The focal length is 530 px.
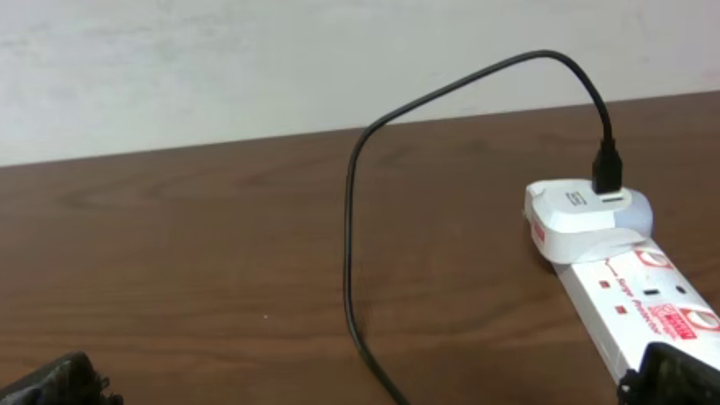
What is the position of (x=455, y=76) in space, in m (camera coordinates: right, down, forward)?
(0.106, -0.141, 0.596)

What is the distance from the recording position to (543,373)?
0.941 feet

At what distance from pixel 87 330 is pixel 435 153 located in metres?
0.340

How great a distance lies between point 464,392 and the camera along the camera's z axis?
0.284 metres

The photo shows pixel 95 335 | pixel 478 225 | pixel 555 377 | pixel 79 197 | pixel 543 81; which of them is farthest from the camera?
pixel 543 81

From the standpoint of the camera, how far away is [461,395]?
28.3 centimetres

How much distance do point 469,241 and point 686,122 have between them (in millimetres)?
298

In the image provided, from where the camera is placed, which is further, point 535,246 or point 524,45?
point 524,45

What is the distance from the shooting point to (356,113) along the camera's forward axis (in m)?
0.614

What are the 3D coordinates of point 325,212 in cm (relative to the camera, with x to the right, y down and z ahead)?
(-3.0, 0.9, 46.2)

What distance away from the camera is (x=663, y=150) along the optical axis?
48.2cm

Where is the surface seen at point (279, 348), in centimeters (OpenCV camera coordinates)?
(-5.0, 9.1, 33.0)

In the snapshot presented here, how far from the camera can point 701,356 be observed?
26.1cm

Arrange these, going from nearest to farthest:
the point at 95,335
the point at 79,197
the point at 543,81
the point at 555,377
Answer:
1. the point at 555,377
2. the point at 95,335
3. the point at 79,197
4. the point at 543,81

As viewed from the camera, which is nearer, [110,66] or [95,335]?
[95,335]

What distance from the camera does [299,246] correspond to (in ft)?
1.386

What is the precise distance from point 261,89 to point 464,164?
247 millimetres

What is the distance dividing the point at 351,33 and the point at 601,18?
266 millimetres

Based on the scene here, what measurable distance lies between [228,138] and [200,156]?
0.136 ft

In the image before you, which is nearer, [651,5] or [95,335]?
[95,335]

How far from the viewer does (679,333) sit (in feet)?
0.904

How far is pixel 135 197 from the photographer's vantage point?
0.539 m

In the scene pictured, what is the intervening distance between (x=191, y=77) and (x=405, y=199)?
292 millimetres
